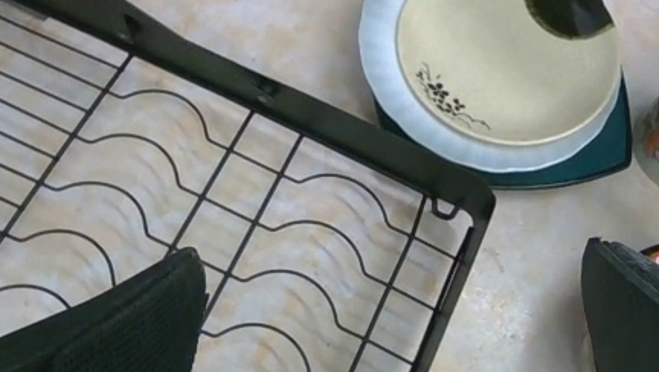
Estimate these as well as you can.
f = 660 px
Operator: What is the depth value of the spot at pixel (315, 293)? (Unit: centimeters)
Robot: around 41.9cm
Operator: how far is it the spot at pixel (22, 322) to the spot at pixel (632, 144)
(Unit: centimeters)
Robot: around 42.3cm
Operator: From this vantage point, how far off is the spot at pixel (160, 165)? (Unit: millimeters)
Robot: around 445mm
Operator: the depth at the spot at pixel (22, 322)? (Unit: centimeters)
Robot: around 40.6cm
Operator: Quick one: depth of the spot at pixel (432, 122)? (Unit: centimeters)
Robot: around 41.5cm
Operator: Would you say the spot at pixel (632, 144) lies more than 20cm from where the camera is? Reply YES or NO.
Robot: YES
